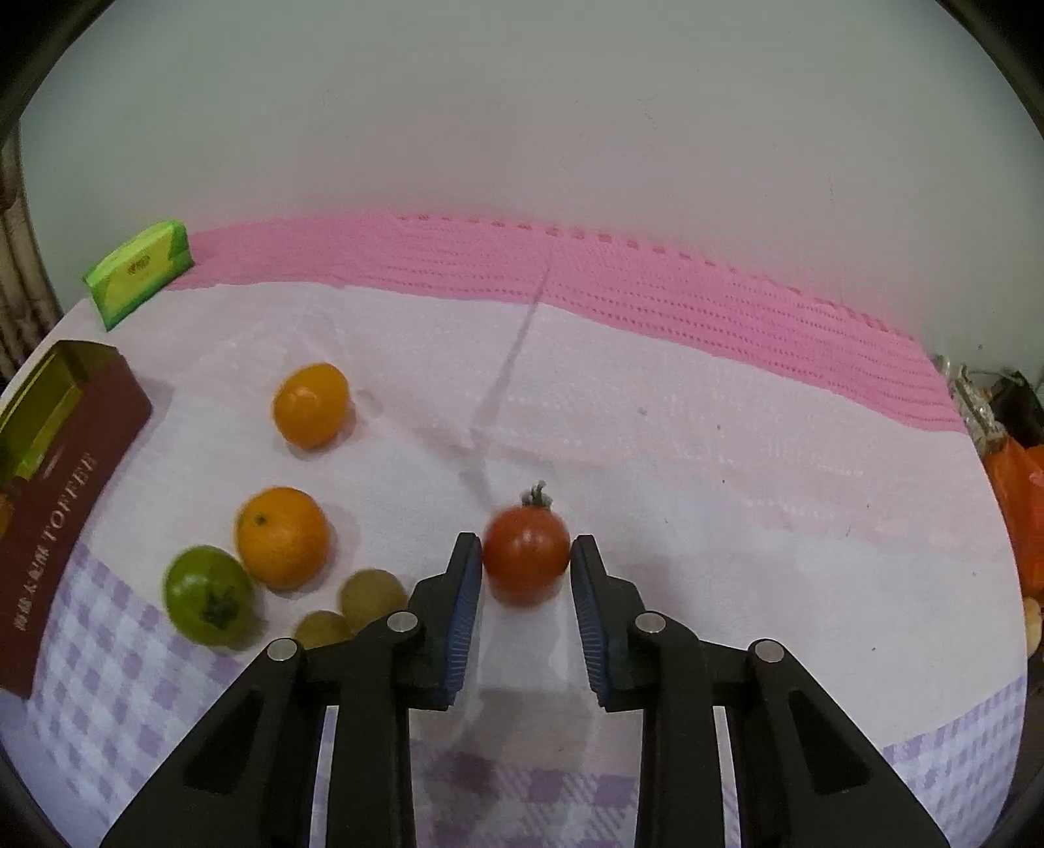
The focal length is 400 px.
- If someone who confuses left with right were asked to point at the object on the left here, which would they point at, the green tomato at (208, 593) or the red tomato at (523, 540)?
(A) the red tomato (B) the green tomato
- A
- If a divider is placed between the green tomato at (208, 593) and the red tomato at (523, 540), on which side of it in the image does the red tomato at (523, 540) end up, right or left?
(A) left (B) right
- B
